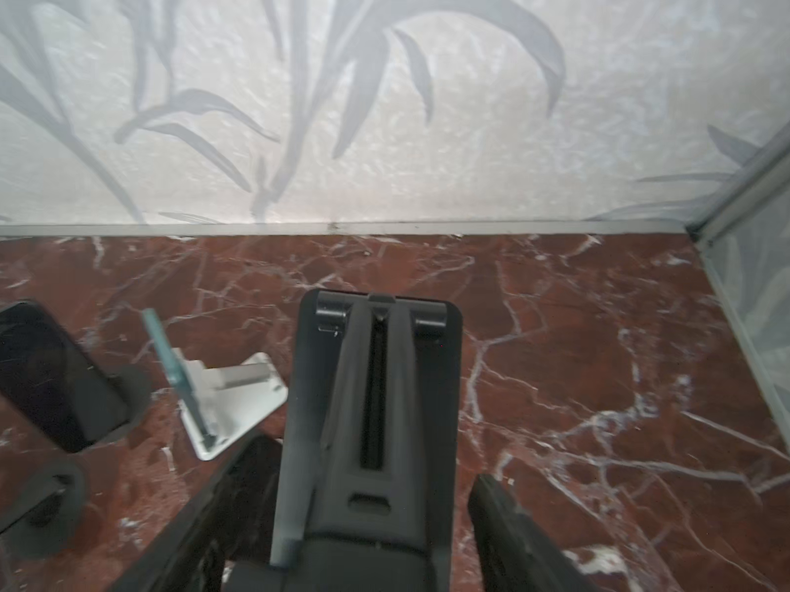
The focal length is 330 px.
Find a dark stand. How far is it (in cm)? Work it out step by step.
Position in the image: (38, 523)
Edge pixels: (14, 502), (58, 551)
Span in pixels = sqrt((58 - 14)^2 + (551 - 502)^2) = 66 px
Real span: about 6.3 cm
Depth = focal length * real span / span in pixels = 330 * 6.3 / 66 = 31.5 cm
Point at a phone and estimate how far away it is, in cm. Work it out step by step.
Position in the image: (19, 348)
Edge pixels: (14, 405), (73, 341)
Span in pixels = sqrt((73 - 14)^2 + (405 - 341)^2) = 87 px
Real span: about 7.6 cm
Depth = focal length * real span / span in pixels = 330 * 7.6 / 87 = 28.8 cm
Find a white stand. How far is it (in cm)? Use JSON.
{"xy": [258, 393], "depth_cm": 36.9}
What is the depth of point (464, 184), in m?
0.44
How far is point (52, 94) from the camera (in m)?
0.38
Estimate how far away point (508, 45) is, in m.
0.30
